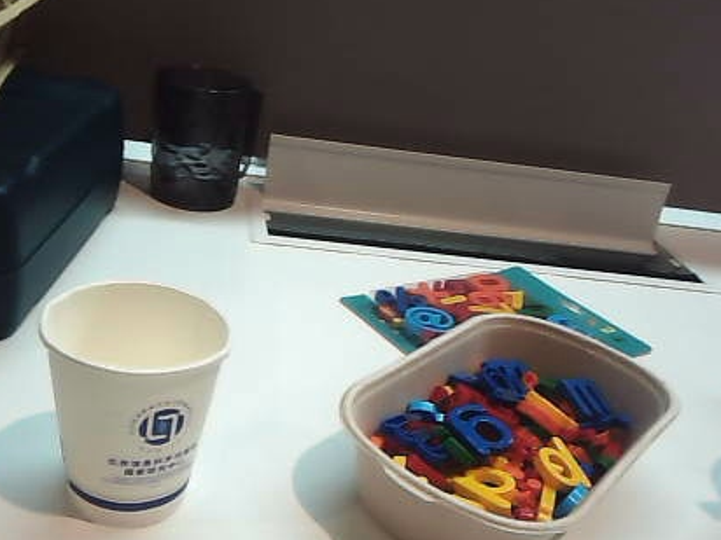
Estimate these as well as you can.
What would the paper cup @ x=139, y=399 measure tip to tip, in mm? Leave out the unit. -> 101
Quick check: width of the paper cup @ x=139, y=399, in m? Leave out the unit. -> 0.062
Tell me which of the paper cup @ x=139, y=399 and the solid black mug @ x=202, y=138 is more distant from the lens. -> solid black mug
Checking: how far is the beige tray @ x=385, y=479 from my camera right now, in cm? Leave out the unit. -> 33.0
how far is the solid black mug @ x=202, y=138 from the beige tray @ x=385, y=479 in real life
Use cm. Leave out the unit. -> 38.3
